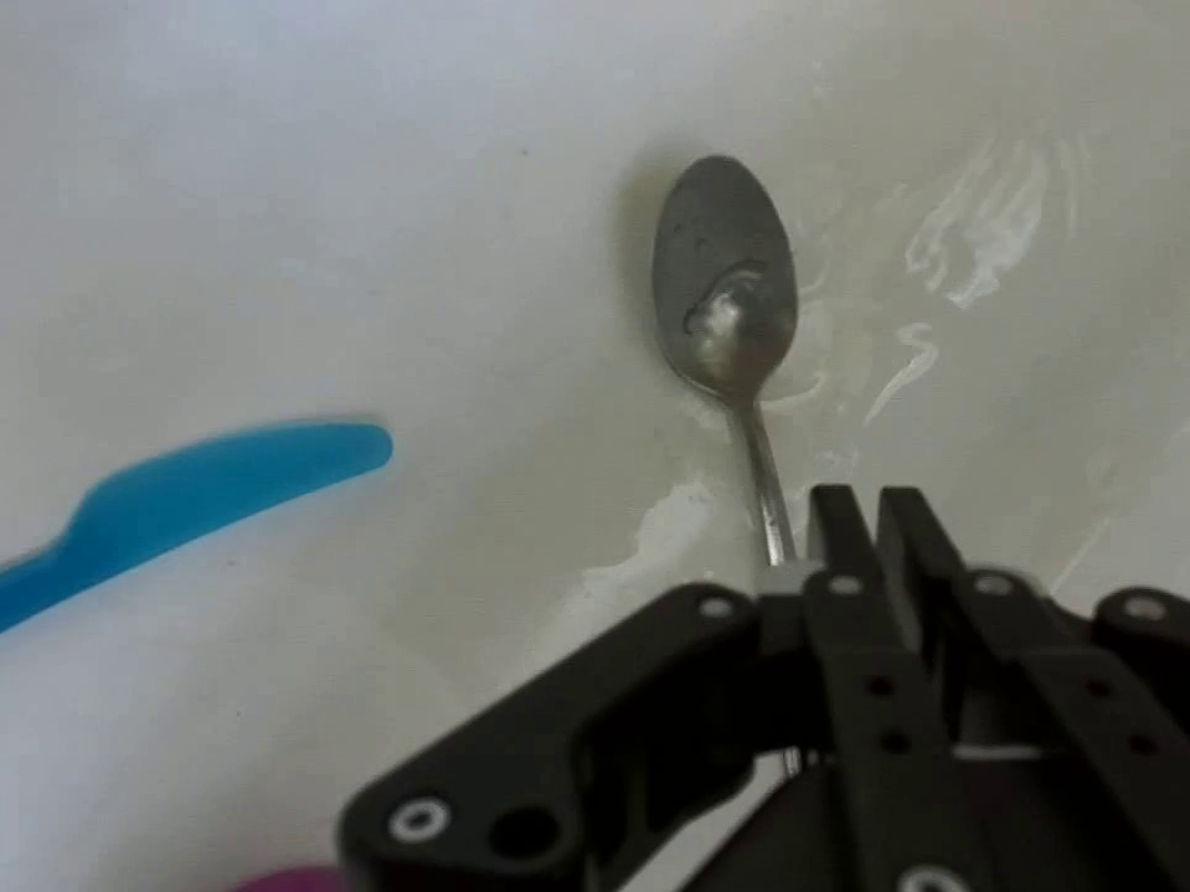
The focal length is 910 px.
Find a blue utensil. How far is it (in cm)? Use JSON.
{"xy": [150, 539], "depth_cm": 22.7}
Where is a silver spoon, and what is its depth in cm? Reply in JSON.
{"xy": [725, 289], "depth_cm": 24.8}
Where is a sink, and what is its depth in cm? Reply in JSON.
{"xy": [200, 190], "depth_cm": 22.1}
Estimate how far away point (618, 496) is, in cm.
25.6
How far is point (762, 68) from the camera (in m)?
0.250
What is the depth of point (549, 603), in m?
0.255
